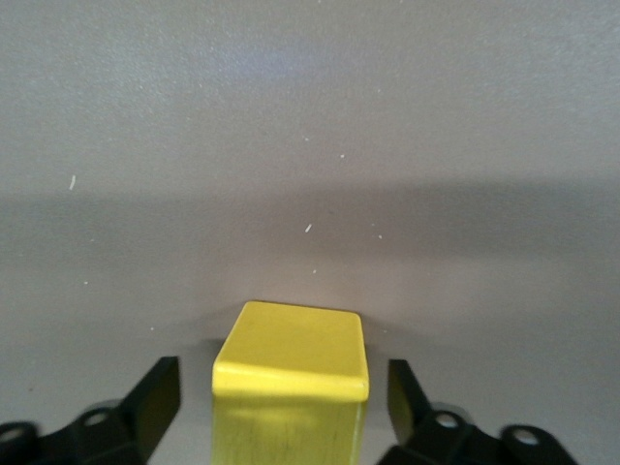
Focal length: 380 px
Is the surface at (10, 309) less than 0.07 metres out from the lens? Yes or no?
no
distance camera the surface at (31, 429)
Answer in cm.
The depth is 10.5 centimetres.
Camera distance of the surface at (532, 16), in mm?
Somewhere near 129 millimetres.
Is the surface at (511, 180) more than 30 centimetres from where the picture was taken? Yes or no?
no
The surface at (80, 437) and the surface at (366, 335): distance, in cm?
10.6 centimetres
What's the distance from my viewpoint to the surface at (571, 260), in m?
I'd estimate 0.148 metres.
